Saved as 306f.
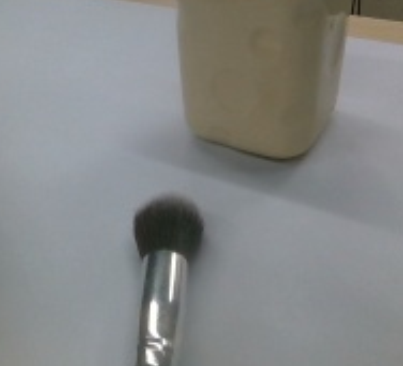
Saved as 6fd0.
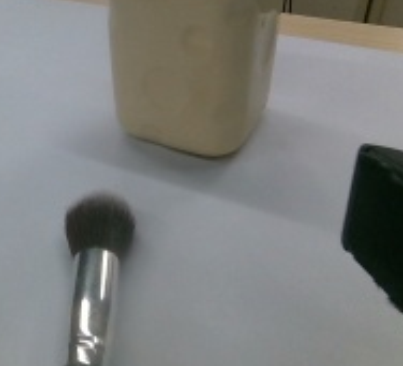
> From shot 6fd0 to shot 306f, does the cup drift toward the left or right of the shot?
right
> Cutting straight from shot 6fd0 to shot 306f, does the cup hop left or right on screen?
right
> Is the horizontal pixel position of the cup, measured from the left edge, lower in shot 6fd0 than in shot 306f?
yes
